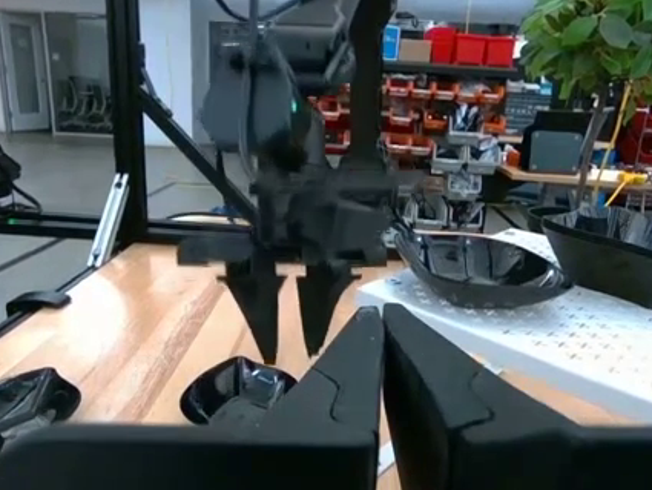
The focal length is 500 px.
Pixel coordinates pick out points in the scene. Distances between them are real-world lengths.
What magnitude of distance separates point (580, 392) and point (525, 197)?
252.1 cm

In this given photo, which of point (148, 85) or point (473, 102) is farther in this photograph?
point (473, 102)

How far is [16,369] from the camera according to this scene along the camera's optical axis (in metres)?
0.43

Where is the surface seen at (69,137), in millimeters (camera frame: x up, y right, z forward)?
(1054, -2513, 4795)

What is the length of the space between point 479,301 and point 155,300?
1.406ft

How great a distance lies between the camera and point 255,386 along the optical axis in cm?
39.2

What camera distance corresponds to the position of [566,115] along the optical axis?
2.27 m

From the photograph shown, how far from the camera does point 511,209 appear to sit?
2.66 meters

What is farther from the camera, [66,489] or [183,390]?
[183,390]

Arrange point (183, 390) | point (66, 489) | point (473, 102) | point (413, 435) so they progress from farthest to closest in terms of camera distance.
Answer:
point (473, 102), point (183, 390), point (413, 435), point (66, 489)

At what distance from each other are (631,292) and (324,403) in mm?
290

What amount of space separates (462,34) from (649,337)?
2.13 metres

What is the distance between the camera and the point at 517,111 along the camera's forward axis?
2378 millimetres

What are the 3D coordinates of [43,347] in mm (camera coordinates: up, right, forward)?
(-99, -272, 473)

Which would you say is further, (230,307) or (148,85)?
(148,85)

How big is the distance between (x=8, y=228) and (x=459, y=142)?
1.90m

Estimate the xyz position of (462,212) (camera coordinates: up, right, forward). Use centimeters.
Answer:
(16.4, 69.2, 249.6)

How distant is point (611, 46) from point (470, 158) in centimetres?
182.6

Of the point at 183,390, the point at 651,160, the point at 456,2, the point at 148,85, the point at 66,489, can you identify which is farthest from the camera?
the point at 456,2

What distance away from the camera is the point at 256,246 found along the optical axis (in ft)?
1.18

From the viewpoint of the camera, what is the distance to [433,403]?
0.215ft

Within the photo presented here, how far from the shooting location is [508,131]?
93.68 inches

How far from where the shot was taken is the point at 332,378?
7.0 cm
